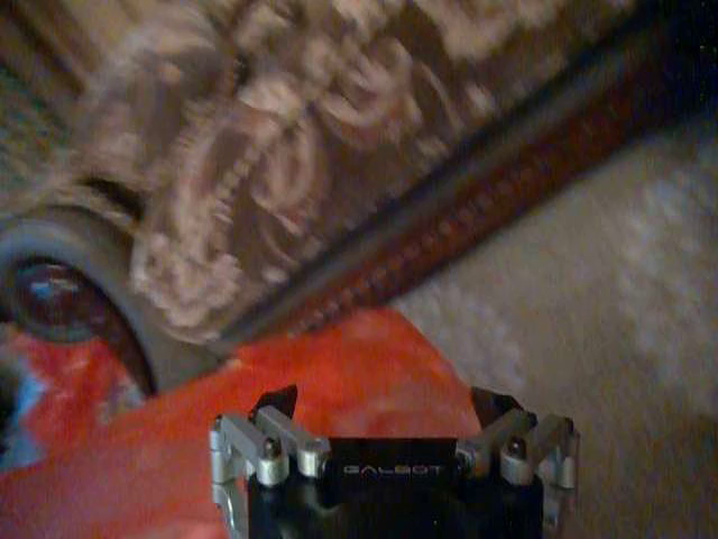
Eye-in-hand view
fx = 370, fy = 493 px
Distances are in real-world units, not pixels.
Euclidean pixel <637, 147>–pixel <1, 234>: 121.3 centimeters
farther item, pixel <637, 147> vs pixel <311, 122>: pixel <637, 147>
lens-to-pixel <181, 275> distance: 65.5 centimeters
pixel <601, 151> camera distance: 63.1 centimeters
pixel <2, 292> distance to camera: 74.0 centimeters
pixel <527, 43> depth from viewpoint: 46.8 centimeters
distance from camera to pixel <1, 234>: 69.2 centimeters
